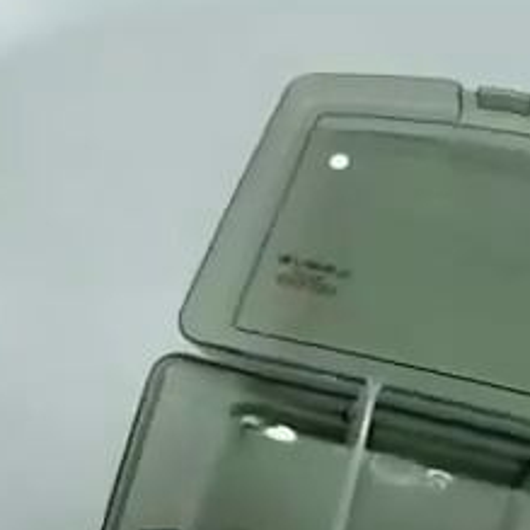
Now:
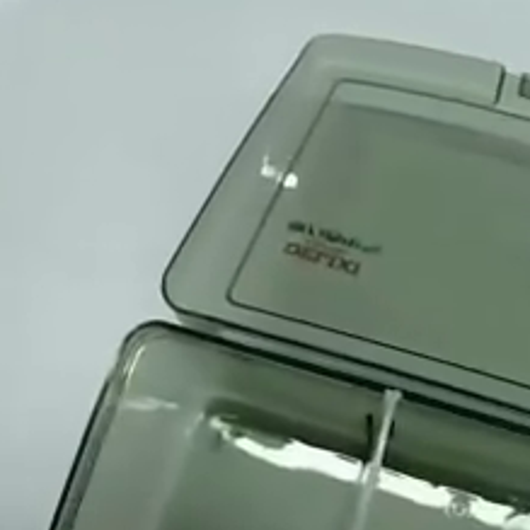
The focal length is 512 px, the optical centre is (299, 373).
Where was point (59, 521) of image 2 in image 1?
[111, 511]
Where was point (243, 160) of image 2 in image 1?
[240, 201]
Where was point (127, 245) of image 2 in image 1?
[157, 274]
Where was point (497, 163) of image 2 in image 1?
[461, 177]
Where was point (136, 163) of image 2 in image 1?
[159, 198]
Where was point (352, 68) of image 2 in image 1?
[329, 104]
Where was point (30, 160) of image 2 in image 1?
[66, 200]
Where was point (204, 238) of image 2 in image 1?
[210, 276]
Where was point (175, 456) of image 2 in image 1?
[207, 450]
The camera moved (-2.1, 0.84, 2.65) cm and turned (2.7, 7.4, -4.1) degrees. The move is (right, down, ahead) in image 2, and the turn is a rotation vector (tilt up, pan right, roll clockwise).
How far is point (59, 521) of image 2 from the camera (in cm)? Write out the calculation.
In image 1: (111, 511)
Lens distortion: too large to triangulate
Depth ≈ 9.4 cm
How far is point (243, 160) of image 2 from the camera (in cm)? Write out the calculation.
In image 1: (240, 201)
Lens distortion: too large to triangulate
Depth ≈ 13.0 cm
